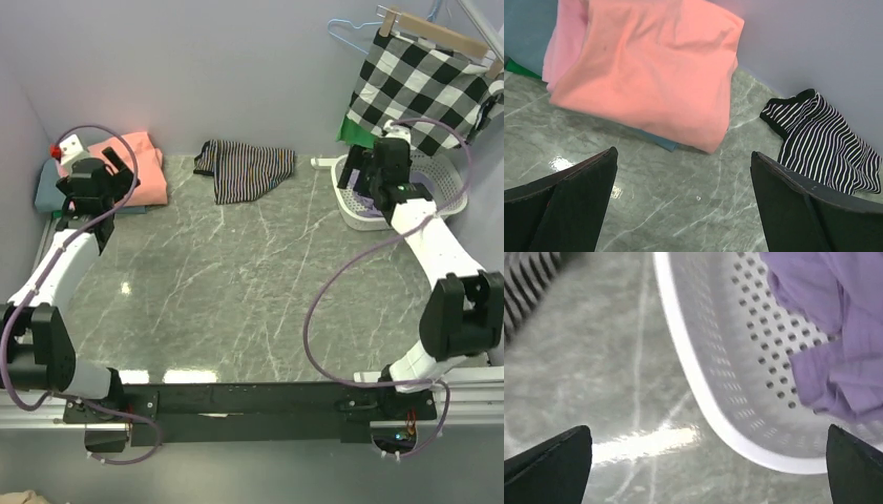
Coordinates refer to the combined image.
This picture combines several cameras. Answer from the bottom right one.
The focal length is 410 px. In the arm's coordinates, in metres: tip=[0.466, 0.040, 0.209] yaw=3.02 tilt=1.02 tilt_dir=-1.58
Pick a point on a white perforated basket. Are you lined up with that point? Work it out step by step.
White perforated basket: at (692, 326)
Spot straight below the gripper: (746, 438)
Offset right in the picture ~ -0.040 m
Offset up in the picture ~ 0.077 m
Picture right, in the arm's axes = (cos(yaw), sin(yaw)) = (cos(3.02), sin(3.02)) = (-0.993, 0.121)
Picture up, in the arm's axes = (-sin(yaw), cos(yaw)) = (-0.121, -0.993)
Move = offset right * picture right + offset up * picture up = -0.040 * (-0.993, 0.121) + 0.077 * (-0.121, -0.993) = (0.030, -0.081) m
Target = tip + move = (0.466, 0.040) + (0.030, -0.081) = (0.496, -0.041) m
Length of the move = sqrt(0.030**2 + (-0.081)**2) = 0.086 m
Lined up (within 0.02 m)? 0.086 >= 0.02, so no
